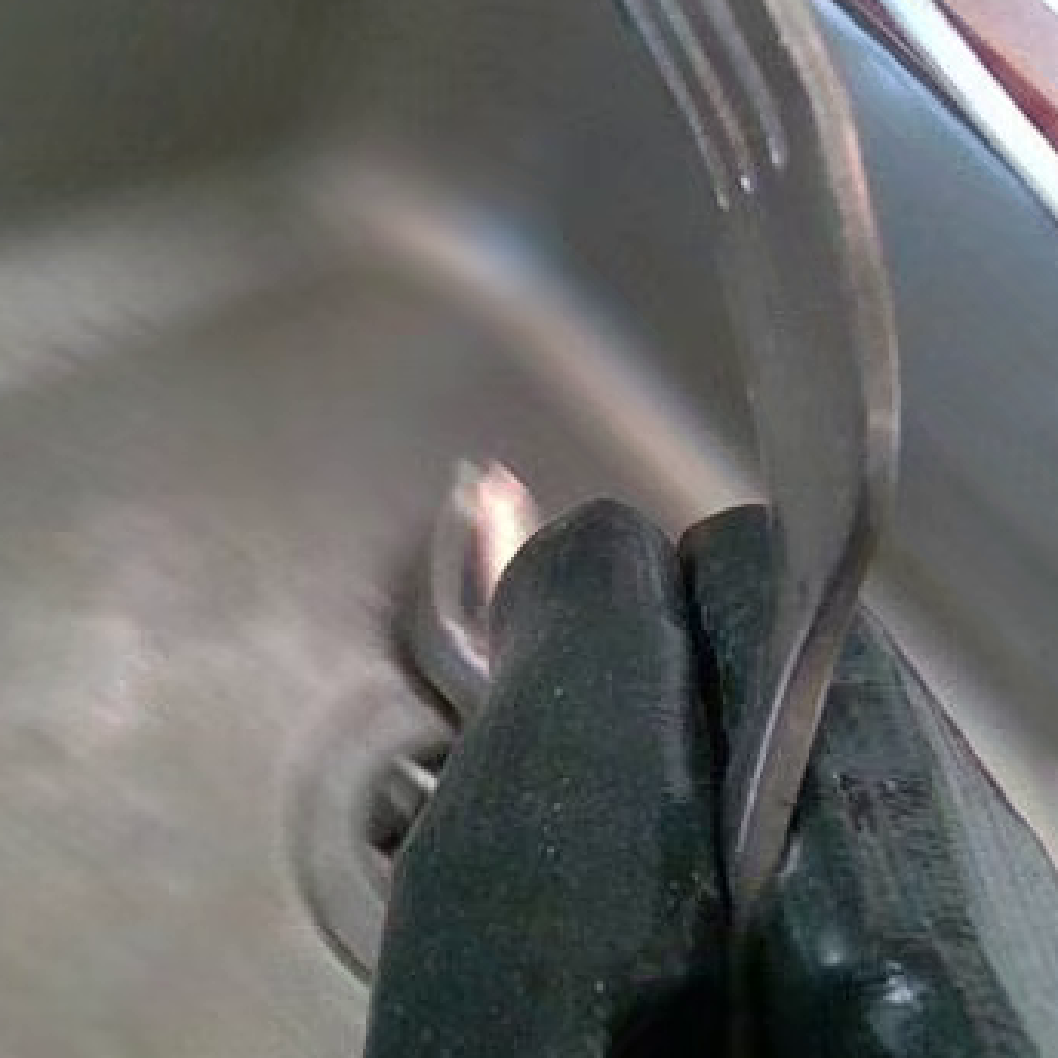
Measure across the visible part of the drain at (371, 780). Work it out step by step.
Actual span ≈ 6.2 cm
Edge pixels: (320, 929), (404, 688)
Apparent span = √((404 - 320)² + (929 - 688)²) = 255 px
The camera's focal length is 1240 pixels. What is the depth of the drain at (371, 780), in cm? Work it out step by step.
Distance = focal length · actual span / apparent span = 1240 · 6.2 / 255 = 30.1 cm
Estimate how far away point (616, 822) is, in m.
0.060
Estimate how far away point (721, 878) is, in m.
0.061
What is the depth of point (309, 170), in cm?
36.5
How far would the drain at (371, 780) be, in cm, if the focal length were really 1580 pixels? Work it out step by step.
Distance = focal length · actual span / apparent span = 1580 · 6.2 / 255 = 38.4 cm
